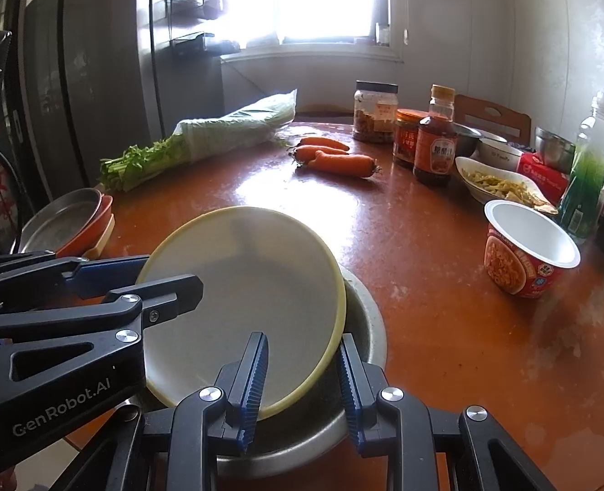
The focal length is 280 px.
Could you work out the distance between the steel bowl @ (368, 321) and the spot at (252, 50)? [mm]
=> ~1510 millimeters
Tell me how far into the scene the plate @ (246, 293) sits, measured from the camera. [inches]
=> 6.4 inches, roughly.
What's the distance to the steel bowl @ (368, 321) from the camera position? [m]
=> Maybe 0.134 meters.
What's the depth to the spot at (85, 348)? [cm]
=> Looks like 5.5 centimeters.
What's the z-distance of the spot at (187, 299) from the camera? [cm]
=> Its depth is about 12.6 centimeters.
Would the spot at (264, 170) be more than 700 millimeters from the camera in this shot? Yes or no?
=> no
